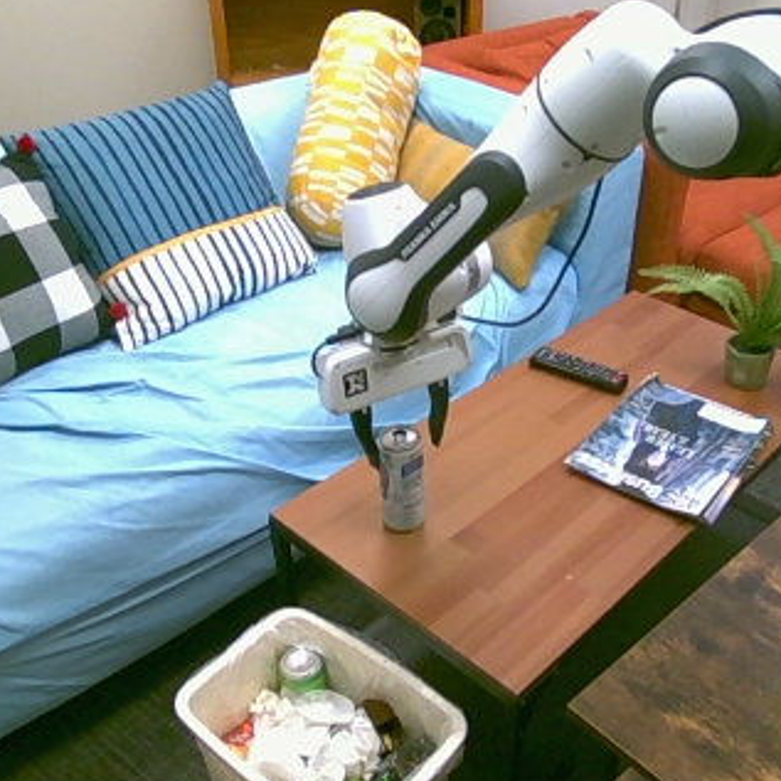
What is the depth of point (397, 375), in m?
1.18
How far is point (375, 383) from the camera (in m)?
1.17
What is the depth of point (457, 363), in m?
1.22
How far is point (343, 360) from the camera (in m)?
1.13
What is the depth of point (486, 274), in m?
1.07
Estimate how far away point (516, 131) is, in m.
0.88
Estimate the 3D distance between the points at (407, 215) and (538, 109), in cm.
24.0
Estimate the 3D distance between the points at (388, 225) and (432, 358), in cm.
19.6
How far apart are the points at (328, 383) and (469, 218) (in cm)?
31.8
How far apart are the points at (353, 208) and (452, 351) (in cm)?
23.0
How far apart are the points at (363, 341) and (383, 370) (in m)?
0.05
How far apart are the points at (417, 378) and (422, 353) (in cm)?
3.1
